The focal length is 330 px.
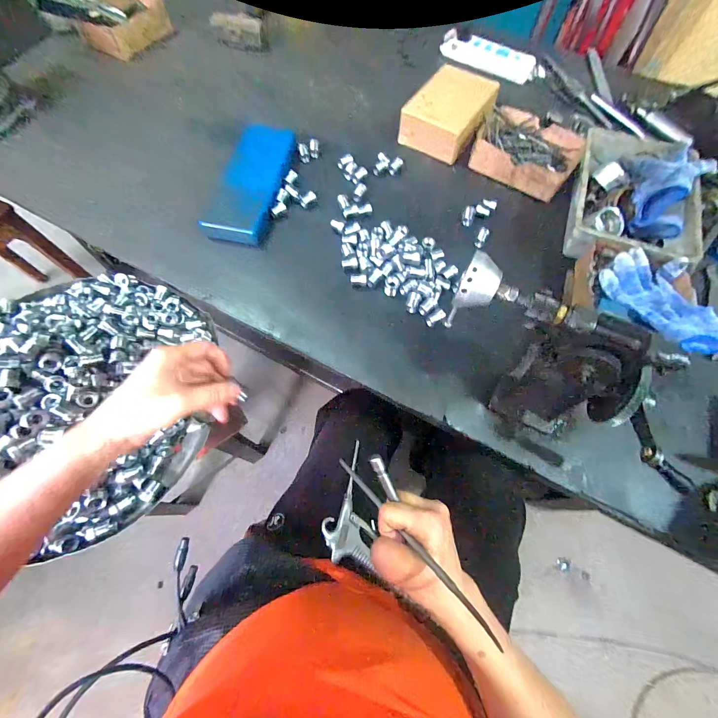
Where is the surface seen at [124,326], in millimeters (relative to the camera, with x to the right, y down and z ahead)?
(-332, -46, 468)

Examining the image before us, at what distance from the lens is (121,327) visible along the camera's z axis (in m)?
0.47

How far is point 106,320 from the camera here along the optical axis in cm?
46.0

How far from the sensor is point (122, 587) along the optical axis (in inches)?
26.42

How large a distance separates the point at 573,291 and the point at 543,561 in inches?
33.39

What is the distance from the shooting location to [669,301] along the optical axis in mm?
451

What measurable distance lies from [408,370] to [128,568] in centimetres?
72.0

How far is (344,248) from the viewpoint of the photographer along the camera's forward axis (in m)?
0.51

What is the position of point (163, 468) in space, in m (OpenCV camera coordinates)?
(-0.249, 0.140, 0.422)

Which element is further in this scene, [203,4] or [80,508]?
[203,4]

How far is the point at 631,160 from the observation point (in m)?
0.55

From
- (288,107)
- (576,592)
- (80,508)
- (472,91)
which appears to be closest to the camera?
(80,508)

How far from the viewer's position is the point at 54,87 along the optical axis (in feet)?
2.14

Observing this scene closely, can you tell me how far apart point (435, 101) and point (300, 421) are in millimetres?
847

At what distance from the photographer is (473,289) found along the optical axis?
0.29 metres

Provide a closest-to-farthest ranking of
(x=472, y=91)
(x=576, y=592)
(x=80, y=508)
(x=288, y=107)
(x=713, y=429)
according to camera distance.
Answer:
(x=80, y=508)
(x=713, y=429)
(x=472, y=91)
(x=288, y=107)
(x=576, y=592)

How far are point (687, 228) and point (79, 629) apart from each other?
1.22 m

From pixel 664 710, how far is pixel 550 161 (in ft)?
4.28

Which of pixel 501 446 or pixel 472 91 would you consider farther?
pixel 472 91

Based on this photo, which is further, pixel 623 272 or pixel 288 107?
pixel 288 107

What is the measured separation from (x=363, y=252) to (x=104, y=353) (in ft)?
1.27

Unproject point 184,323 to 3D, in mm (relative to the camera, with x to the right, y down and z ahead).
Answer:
(-266, -55, 504)

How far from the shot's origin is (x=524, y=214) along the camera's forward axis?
1.938 ft
